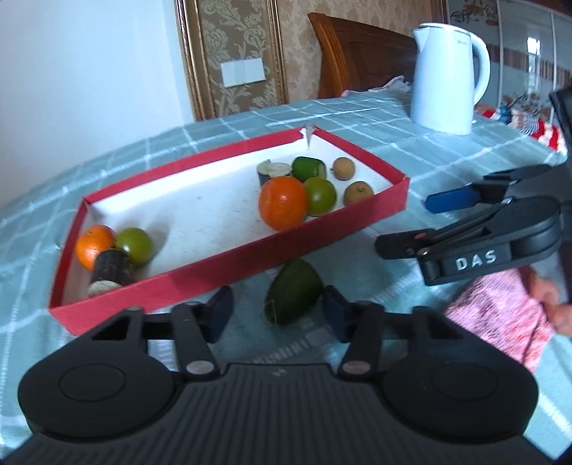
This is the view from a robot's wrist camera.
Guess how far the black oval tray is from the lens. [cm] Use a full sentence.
I don't see a black oval tray.
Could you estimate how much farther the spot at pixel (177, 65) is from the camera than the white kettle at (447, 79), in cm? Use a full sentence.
The depth of the spot at pixel (177, 65) exceeds that of the white kettle at (447, 79) by 31.3 centimetres.
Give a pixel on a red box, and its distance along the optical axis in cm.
(229, 267), 17.2 centimetres
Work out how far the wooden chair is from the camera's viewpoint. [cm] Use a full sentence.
The wooden chair has a depth from the camera of 109.0 centimetres.
